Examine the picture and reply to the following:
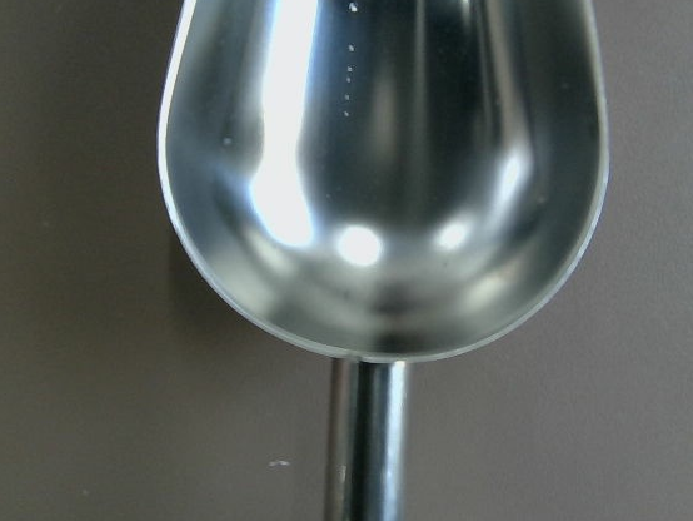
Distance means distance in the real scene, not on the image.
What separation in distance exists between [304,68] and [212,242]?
4.8 cm

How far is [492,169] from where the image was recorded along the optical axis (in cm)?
13.9

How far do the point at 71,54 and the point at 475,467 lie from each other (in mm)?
173

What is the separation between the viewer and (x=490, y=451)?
7.09 inches

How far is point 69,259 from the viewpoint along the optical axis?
0.17 metres

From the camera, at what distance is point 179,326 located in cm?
17.6

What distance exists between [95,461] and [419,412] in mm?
101

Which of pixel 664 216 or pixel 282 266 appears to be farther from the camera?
pixel 664 216

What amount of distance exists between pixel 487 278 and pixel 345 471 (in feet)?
0.18

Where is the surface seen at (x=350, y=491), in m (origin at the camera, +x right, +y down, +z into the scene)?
(0.001, 0.053, 0.132)

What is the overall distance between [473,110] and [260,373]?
9.8cm

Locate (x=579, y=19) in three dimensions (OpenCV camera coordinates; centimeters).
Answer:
(5.5, -5.7, 13.4)

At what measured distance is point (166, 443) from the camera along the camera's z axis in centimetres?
18.0

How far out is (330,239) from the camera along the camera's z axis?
0.14 metres

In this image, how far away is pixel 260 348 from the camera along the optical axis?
177mm

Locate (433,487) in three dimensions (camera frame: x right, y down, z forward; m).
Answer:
(0.027, 0.071, 0.181)

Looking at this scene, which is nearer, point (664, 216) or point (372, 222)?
point (372, 222)

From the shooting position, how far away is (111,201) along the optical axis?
172 mm

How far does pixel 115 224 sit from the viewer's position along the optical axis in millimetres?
172

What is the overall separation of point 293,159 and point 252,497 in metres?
0.11

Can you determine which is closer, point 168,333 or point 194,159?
point 194,159
